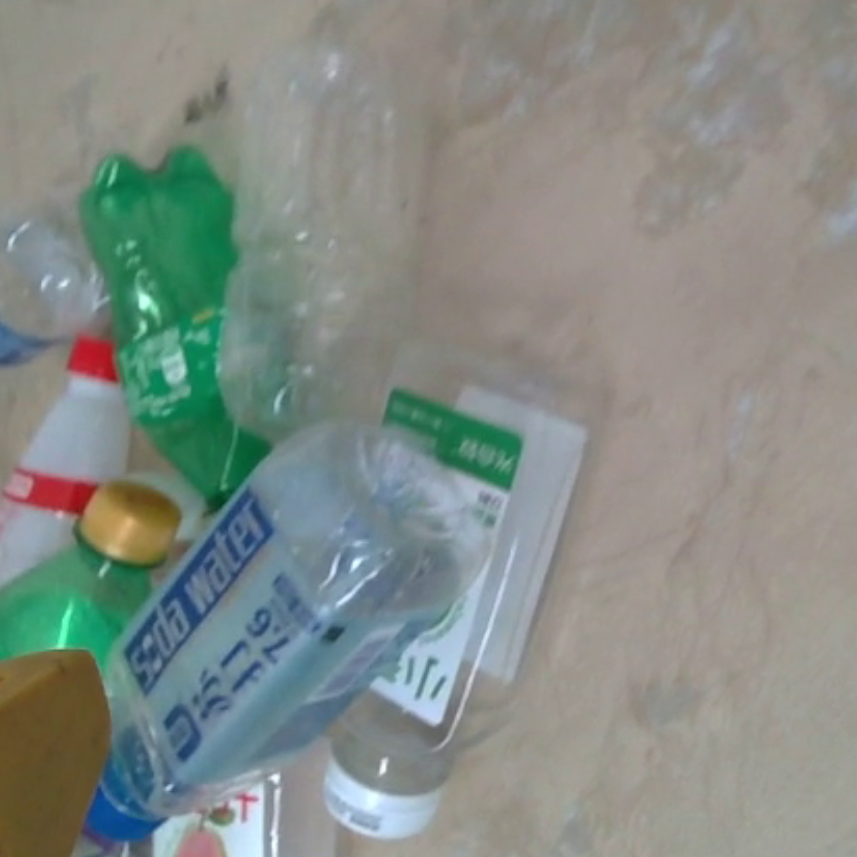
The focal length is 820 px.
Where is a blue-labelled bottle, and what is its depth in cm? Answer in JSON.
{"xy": [283, 631], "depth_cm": 20.3}
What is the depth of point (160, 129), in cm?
37.7
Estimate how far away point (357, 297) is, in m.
0.27
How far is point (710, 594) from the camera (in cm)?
25.2
